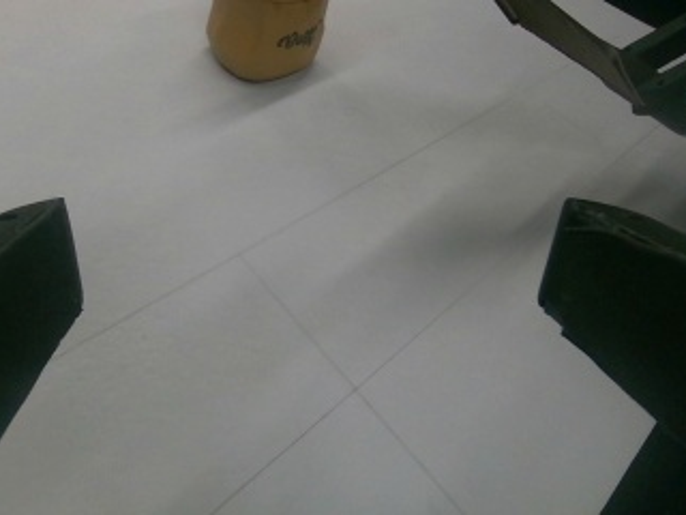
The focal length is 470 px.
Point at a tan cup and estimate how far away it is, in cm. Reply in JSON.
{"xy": [266, 33], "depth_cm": 30.4}
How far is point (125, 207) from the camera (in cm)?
25.9
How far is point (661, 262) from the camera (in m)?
0.065
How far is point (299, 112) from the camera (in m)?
0.328
